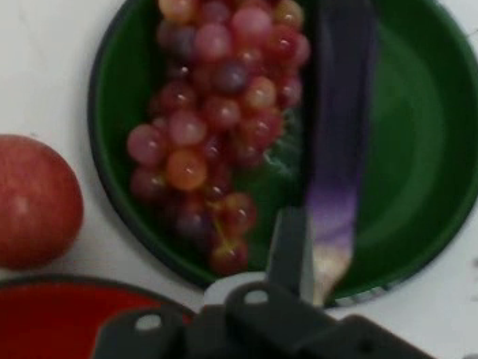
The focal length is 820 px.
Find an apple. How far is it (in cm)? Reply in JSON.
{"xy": [17, 208], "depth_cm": 38.5}
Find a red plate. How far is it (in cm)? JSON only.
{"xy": [7, 348], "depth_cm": 39.8}
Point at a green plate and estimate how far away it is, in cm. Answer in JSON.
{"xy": [431, 115], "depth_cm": 49.5}
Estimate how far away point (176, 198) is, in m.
0.422
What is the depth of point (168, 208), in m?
0.423
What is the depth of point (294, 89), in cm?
45.4
